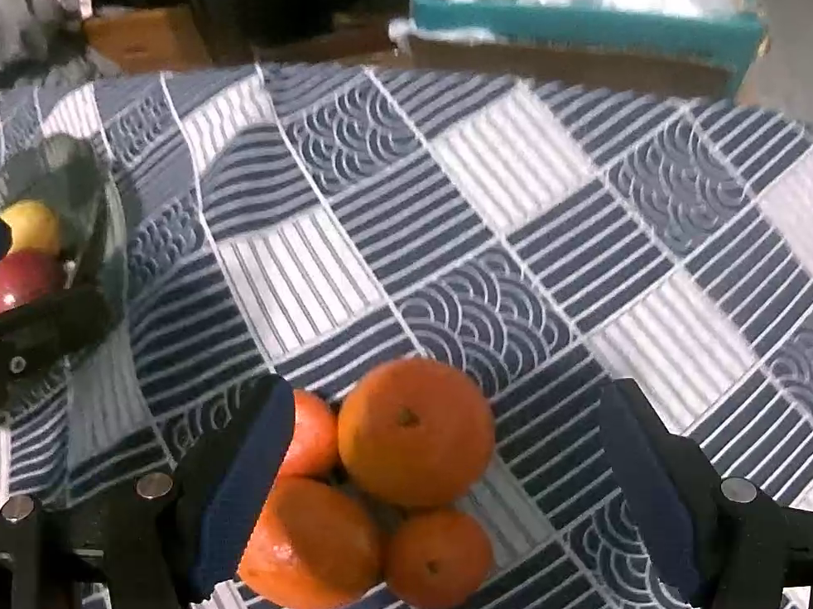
(1) After rotating the image 180 degrees, does the large round orange at (417, 423) appear to the left of the red apple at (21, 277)?
Solution: yes
(2) When the red apple and the large round orange at (417, 423) are slid together sideways, which edge of the red apple makes contact, right or left?
Solution: right
(3) If you scatter-plot the objects' pixel coordinates on matplotlib's default y-up axes without inverting them, which of the large round orange at (417, 423) or the red apple is plotted lower?
Solution: the red apple
